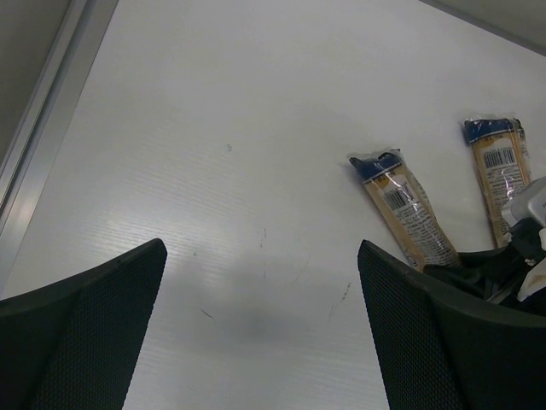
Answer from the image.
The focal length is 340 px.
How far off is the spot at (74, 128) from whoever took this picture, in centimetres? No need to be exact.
That's 32 centimetres.
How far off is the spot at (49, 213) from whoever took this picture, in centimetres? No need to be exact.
That's 31 centimetres.
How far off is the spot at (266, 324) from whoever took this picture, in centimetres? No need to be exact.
That's 33 centimetres.
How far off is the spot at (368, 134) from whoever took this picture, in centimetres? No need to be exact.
That's 39 centimetres.
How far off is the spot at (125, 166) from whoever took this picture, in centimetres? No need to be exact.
That's 33 centimetres.
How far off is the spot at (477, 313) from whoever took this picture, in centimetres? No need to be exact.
That's 7 centimetres.
